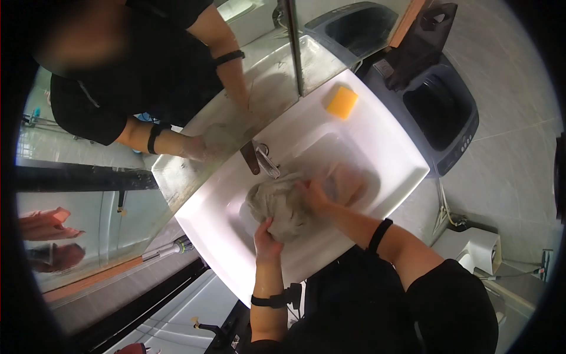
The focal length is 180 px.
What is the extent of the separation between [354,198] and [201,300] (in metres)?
0.934

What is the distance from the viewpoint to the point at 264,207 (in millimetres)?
416

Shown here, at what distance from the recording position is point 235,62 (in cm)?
42.0

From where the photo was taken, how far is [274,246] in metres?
0.400

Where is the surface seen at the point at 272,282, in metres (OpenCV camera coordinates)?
(-0.048, 0.250, 0.379)

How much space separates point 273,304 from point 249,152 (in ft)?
1.184

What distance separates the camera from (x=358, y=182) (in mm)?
587

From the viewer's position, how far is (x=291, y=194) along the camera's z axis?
1.873ft

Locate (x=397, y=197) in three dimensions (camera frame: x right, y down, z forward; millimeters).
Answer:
(338, 64, 513)

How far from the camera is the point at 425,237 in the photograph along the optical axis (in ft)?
4.324

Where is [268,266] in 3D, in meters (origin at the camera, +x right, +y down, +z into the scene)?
(-0.056, 0.211, 0.392)

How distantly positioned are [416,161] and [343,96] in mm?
329

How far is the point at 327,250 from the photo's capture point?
542mm

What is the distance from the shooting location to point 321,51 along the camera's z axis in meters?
0.533

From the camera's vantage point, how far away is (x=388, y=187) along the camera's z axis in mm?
526
